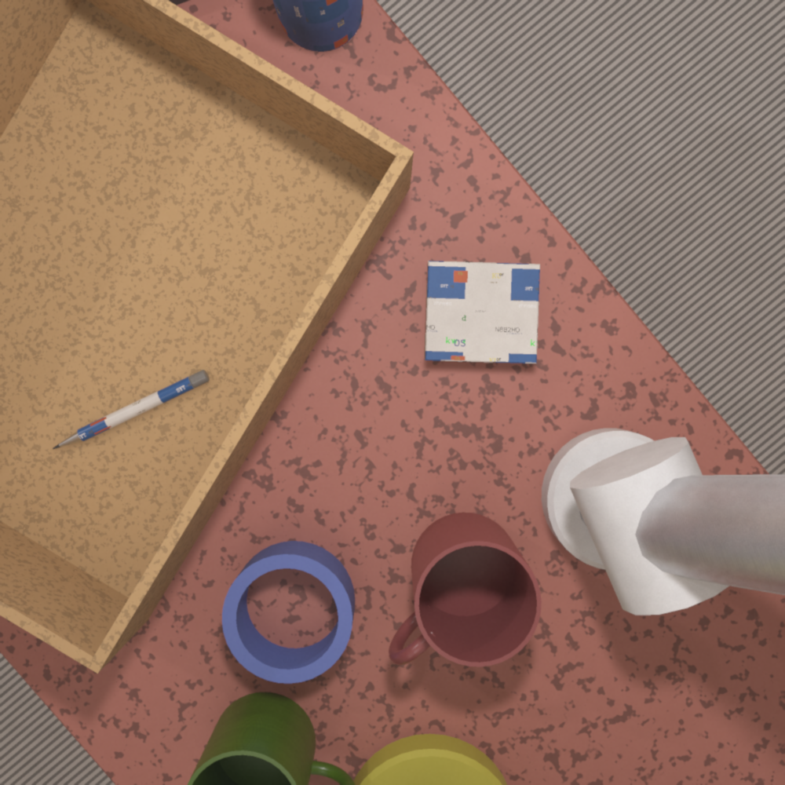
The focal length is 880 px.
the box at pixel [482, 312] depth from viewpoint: 66.5 centimeters.
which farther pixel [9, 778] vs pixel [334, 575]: Pixel [9, 778].
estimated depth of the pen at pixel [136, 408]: 68.0 centimeters.
